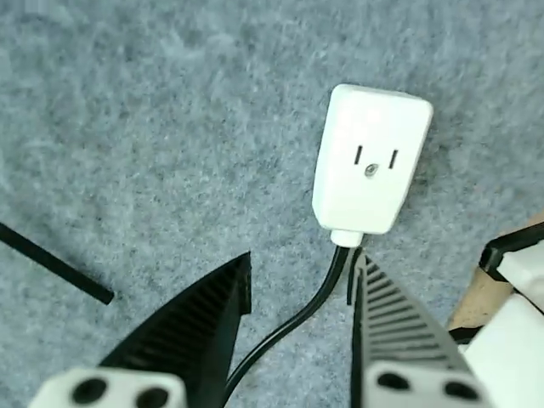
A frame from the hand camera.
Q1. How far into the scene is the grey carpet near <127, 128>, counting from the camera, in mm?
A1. Around 134 mm.

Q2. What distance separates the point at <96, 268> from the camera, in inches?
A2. Approximately 6.3 in.

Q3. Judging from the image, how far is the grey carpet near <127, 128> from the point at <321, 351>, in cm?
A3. approx 13.8 cm

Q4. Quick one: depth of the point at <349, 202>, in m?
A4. Estimated at 0.143 m.

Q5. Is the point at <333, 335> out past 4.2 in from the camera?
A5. yes

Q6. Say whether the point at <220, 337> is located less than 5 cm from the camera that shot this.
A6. no

